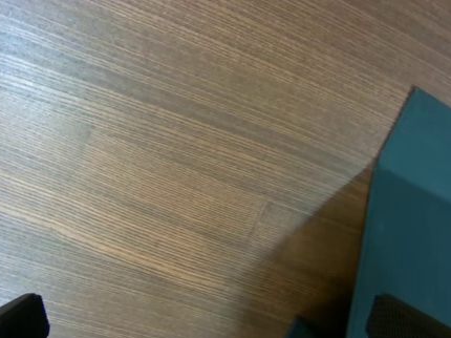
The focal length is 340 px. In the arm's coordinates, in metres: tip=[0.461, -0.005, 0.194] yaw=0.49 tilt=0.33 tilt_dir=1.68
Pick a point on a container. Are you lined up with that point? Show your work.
Container: pixel (441, 231)
Where the gripper would land: (179, 194)
Offset right in the image ≈ 0.247 m
Offset up in the image ≈ -0.036 m
Image right, in the arm's axes = (cos(yaw), sin(yaw)) = (cos(0.49), sin(0.49)) = (0.882, 0.471)
Image up, in the arm's axes = (-sin(yaw), cos(yaw)) = (-0.471, 0.882)
Move = offset right × image right + offset up × image up = 0.247 × (0.882, 0.471) + (-0.036) × (-0.471, 0.882) = (0.235, 0.085) m
New position = tip + move = (0.461, -0.005) + (0.235, 0.085) = (0.696, 0.080) m
Length of the move = √(0.235² + 0.085²) = 0.250 m
Lined up (within 0.02 m)? 0.250 ≥ 0.02, so no
